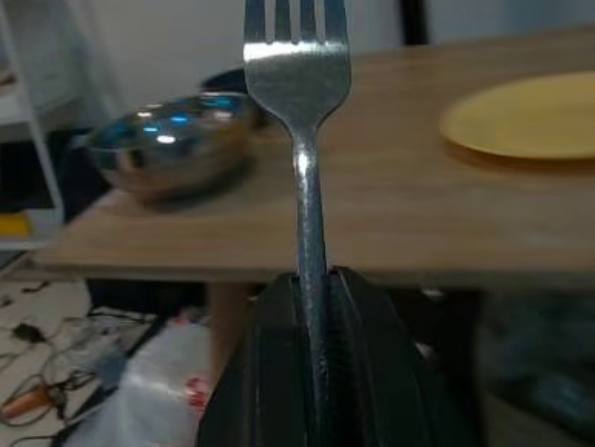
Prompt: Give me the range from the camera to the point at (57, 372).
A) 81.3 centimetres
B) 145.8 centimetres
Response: B)

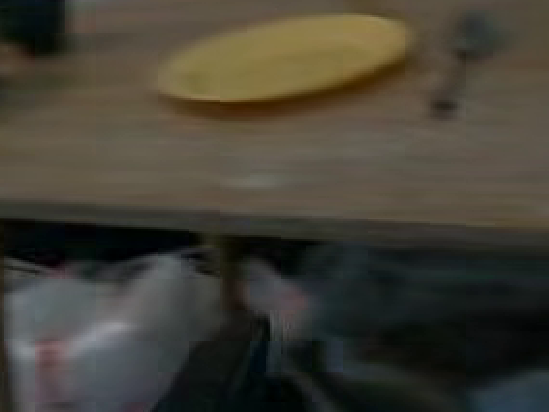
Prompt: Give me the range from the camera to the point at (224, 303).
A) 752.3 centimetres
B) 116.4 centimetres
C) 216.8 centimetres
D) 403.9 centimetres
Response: B)

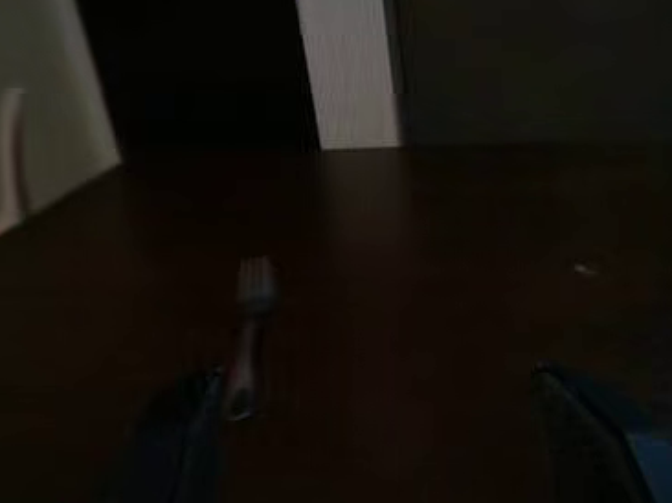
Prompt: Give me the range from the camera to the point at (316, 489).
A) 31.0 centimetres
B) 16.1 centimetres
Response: A)

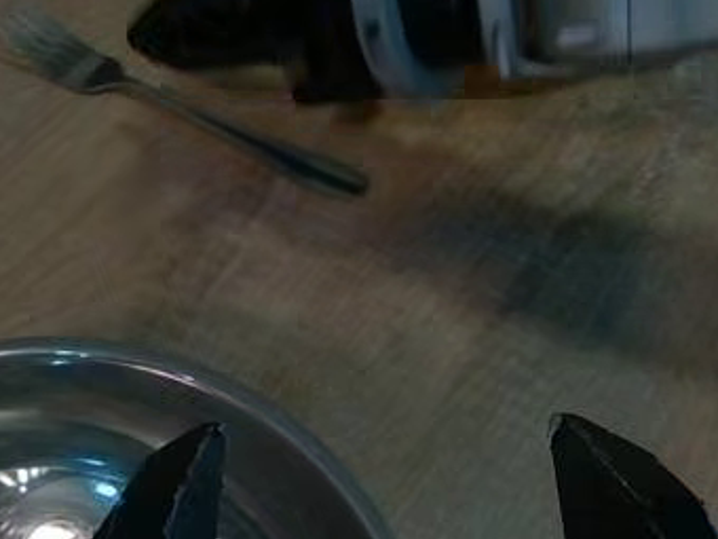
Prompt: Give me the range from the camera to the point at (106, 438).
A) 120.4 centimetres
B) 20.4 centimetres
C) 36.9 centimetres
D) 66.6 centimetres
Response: B)

